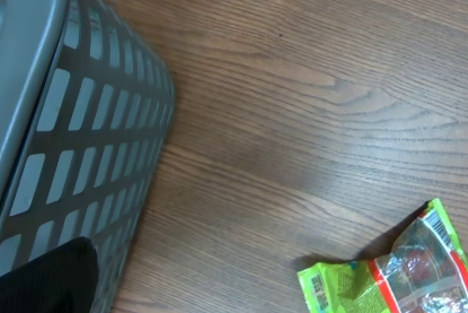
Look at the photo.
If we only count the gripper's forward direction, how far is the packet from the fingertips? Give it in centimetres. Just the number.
16.7
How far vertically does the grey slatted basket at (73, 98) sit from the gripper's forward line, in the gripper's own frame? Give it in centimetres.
up by 1.3
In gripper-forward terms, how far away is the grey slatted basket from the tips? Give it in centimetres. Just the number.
8.3
